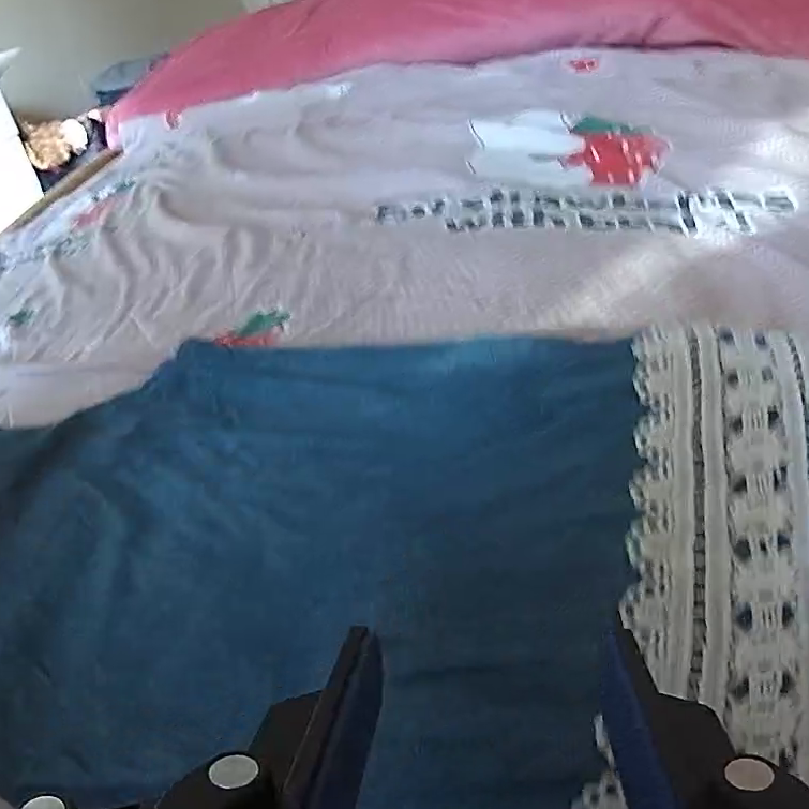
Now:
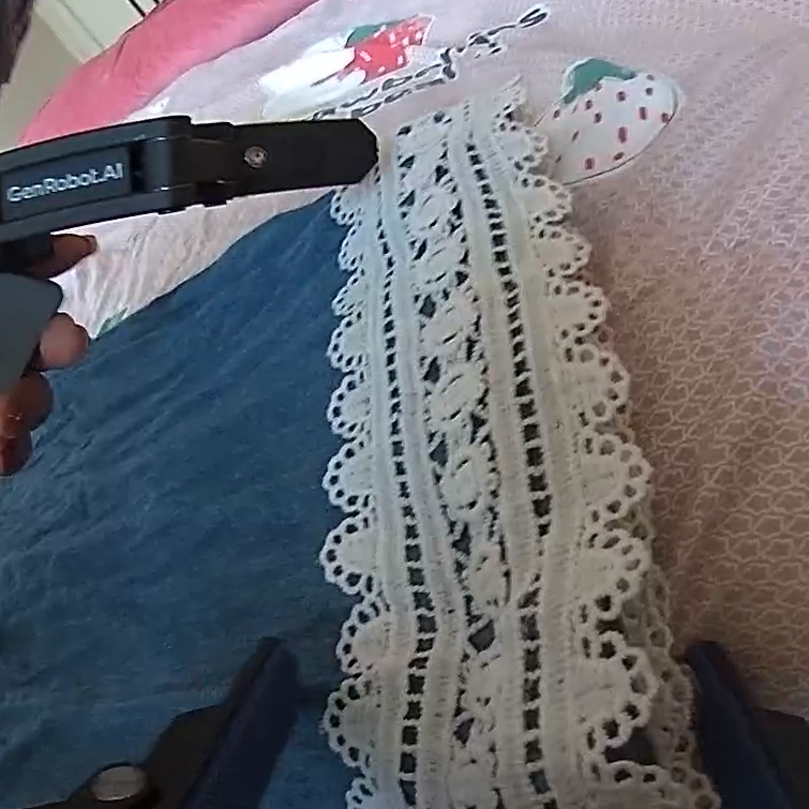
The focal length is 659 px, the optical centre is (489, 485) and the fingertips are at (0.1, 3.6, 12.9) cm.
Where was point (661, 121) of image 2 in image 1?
out of view
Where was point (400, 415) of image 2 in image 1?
[703, 642]
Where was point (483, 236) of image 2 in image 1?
[806, 509]
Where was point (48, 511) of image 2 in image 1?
[203, 533]
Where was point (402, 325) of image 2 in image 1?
[714, 556]
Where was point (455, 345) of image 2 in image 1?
[772, 605]
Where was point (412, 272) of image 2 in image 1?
[728, 506]
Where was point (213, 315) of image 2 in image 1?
[445, 411]
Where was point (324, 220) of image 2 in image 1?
[620, 384]
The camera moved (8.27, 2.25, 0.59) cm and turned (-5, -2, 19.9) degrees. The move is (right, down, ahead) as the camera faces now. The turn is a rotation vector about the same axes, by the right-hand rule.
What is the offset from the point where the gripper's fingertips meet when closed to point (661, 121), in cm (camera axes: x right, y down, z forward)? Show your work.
Same point in image 1: out of view, so can't triangulate
Estimated depth ~ 17.7 cm
Right of the camera ~ 5.3 cm
Down from the camera ~ -11.3 cm
Offset = (right, down, depth) - fingertips = (5.3, -11.3, 17.7) - (0.1, 3.6, 12.9) = (5.2, -14.9, 4.8) cm
Is that point where the fingertips would close? no
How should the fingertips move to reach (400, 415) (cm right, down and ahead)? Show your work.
Same point in image 1: (703, 642)
Lens distortion: small
With the camera's turn undone = (703, 642) rotated by (5, 2, -19.9) degrees = (757, 499)
Disparity in x = 757 - 400 = 357 px
Pixels from centre = 757 - 489 = 268 px
Depth = (focal length * move right - pixels from centre * move ahead) / disparity = (659 * 8.27 - 268 * 0.59) / 357 = (5449.93 - 158.12) / 357 = 5291.81 / 357 = 14.8 cm
Right of the camera = (x - centre x) * depth / focal length = (400 - 489) * 14.8 / 659 = -2.0 cm
Down from the camera = (y - centre y) * depth / focal length = (415 - 485) * 14.8 / 659 = -1.6 cm
Offset = (right, down, depth) - fingertips = (-2.0, -1.6, 14.8) - (0.1, 3.6, 12.9) = (-2.1, -5.2, 1.9) cm
Is that point where the fingertips would close? no
